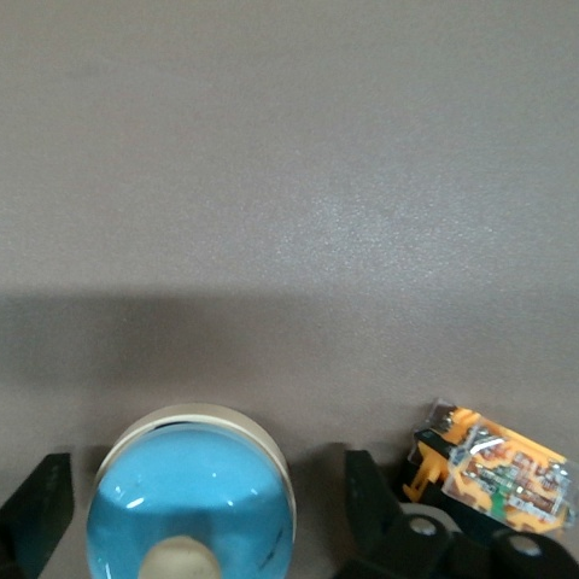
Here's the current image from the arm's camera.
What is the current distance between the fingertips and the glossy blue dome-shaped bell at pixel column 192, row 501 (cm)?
It's 4.7 centimetres.
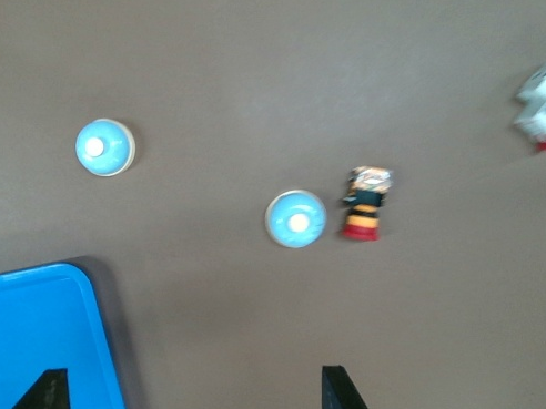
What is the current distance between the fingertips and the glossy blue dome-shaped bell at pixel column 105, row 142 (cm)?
It's 34.0 centimetres.
